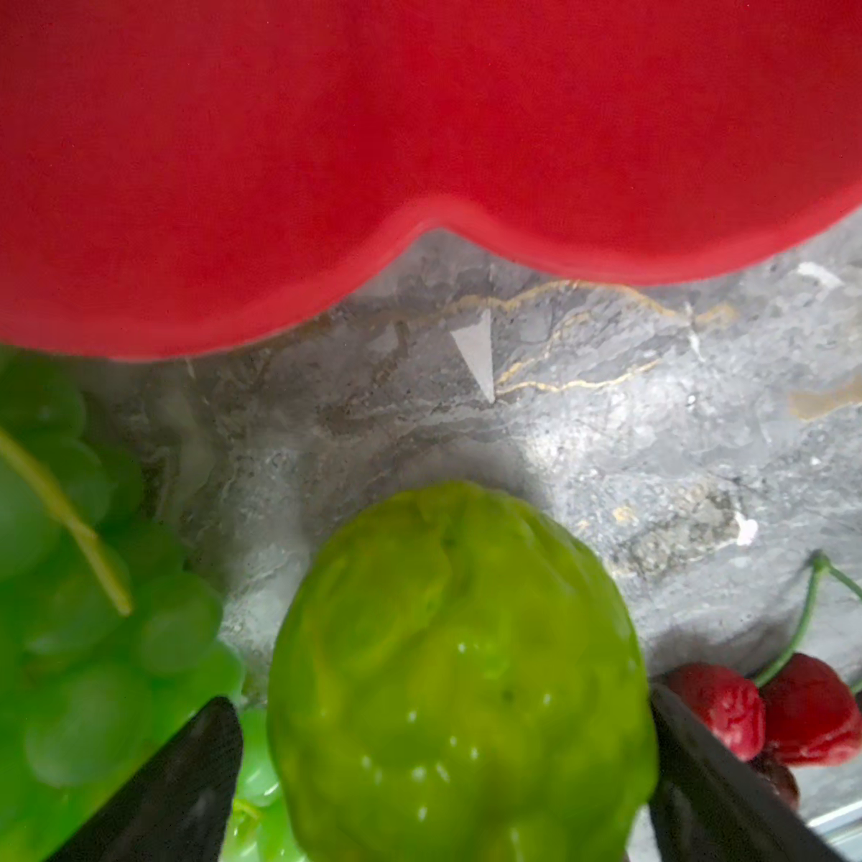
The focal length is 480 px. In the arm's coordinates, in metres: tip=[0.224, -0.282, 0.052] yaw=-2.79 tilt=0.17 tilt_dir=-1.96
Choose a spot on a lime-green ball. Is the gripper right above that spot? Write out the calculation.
Lime-green ball: at (462, 656)
Spot straight below the gripper: (415, 587)
Offset right in the picture ≈ 0.002 m
Offset up in the picture ≈ 0.029 m (as if seen from straight overhead; perspective puts the point's pixel below the landing spot)
Picture right, in the arm's axes = (cos(yaw), sin(yaw)) = (cos(-2.79), sin(-2.79)) = (-0.939, -0.344)
Picture up, in the arm's axes = (-sin(yaw), cos(yaw)) = (0.344, -0.939)
Move = offset right · picture right + offset up · picture up = 0.002 · (-0.939, -0.344) + 0.029 · (0.344, -0.939) = (0.008, -0.028) m
Goal = tip + move = (0.224, -0.282) + (0.008, -0.028) = (0.232, -0.310) m
Distance to move = √(0.008² + (-0.028)²) = 0.029 m
Lined up (within 0.02 m)? 0.029 ≥ 0.02, so no
